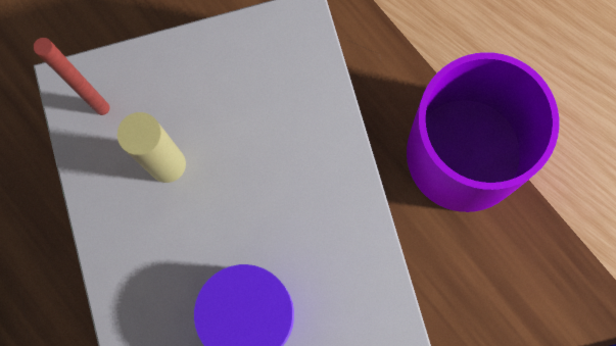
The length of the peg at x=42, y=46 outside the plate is 6.3 cm.
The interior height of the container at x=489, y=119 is 5.2 cm.
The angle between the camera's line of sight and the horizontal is 81°.
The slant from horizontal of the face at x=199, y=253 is 0°.
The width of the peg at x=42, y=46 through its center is 0.4 cm.
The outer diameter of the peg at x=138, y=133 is 1.1 cm.
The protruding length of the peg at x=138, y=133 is 4.4 cm.
